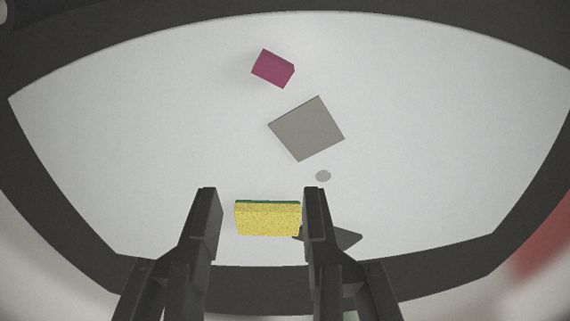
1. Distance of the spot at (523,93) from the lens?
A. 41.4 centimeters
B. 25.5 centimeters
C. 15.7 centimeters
B. 25.5 centimeters
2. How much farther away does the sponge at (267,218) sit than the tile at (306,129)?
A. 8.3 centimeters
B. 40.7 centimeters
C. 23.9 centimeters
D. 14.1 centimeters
A. 8.3 centimeters
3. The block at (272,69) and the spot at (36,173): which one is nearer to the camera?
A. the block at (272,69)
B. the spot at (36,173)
A. the block at (272,69)
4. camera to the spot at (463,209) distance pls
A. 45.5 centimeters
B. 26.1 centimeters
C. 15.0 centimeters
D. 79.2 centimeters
A. 45.5 centimeters
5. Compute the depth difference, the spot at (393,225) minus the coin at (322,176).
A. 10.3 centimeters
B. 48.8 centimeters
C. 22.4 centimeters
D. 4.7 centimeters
A. 10.3 centimeters
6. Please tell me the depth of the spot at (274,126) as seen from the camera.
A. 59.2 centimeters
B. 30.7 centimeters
B. 30.7 centimeters
